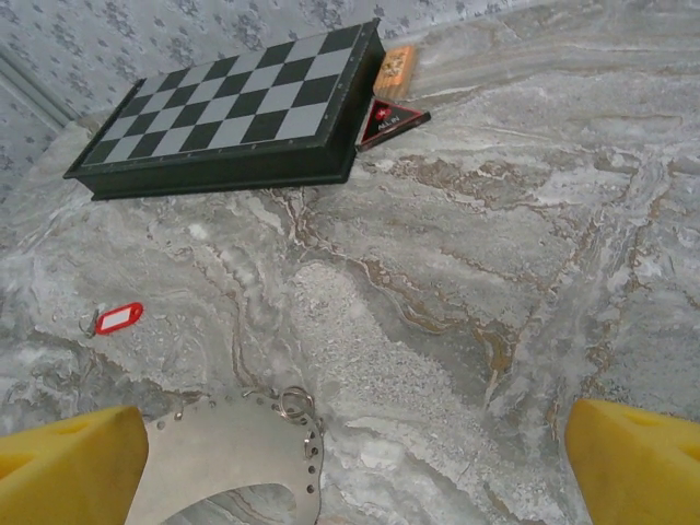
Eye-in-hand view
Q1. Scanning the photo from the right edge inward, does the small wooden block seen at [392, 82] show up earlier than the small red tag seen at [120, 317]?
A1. Yes

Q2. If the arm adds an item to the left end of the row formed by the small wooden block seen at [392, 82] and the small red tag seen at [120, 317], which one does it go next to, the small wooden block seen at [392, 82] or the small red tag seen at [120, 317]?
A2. The small red tag

